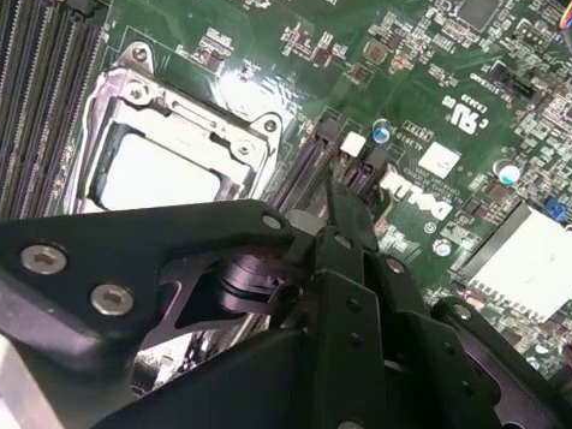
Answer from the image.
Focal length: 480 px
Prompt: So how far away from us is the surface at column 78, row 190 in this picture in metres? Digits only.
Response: 0.213

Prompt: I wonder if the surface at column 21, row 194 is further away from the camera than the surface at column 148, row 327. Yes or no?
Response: Yes.

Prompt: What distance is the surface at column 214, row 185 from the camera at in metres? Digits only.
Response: 0.202

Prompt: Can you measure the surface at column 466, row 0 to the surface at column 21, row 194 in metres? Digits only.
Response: 0.200

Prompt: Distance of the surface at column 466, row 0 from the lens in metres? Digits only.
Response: 0.165

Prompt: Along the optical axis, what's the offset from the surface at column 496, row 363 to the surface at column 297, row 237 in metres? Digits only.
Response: 0.023

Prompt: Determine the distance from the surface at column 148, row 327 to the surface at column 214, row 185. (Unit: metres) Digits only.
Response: 0.132

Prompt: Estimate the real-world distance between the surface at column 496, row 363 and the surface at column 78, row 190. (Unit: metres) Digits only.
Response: 0.181

